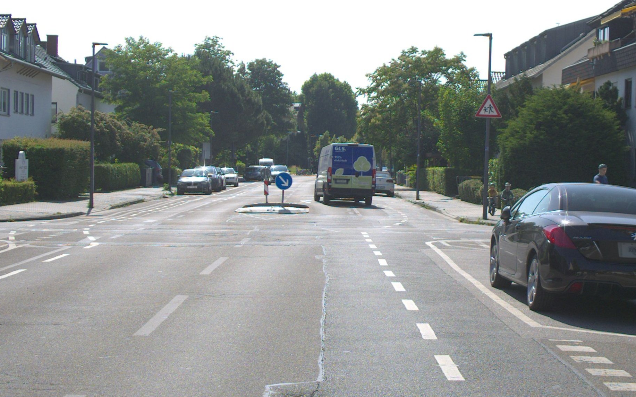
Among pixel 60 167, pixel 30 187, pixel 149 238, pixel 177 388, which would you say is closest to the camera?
pixel 177 388

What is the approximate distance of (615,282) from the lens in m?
12.0

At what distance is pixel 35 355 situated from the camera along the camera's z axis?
930 cm

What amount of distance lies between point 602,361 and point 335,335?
7.98 feet

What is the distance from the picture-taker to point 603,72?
5170 cm

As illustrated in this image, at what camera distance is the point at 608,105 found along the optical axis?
147 ft

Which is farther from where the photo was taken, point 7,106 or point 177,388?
point 7,106

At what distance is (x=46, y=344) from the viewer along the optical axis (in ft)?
33.0

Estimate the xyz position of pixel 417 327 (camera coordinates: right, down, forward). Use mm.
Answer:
(930, 1200, 11113)

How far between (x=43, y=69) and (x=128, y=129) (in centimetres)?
869

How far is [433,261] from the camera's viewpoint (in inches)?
754

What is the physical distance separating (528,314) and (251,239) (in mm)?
12091

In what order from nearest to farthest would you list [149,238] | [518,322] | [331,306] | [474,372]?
1. [474,372]
2. [518,322]
3. [331,306]
4. [149,238]

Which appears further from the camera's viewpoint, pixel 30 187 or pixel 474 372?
pixel 30 187

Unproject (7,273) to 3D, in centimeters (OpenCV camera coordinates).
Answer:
(-433, 104, 1660)

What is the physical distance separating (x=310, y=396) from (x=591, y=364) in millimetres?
2734

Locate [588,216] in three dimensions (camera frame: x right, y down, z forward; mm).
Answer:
(2869, 188, 12610)

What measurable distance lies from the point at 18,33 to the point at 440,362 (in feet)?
192

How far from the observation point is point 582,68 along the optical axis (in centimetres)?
5623

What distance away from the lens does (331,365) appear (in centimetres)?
902

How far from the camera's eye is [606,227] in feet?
39.9

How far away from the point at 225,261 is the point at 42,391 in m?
10.6

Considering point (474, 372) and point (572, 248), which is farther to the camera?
point (572, 248)
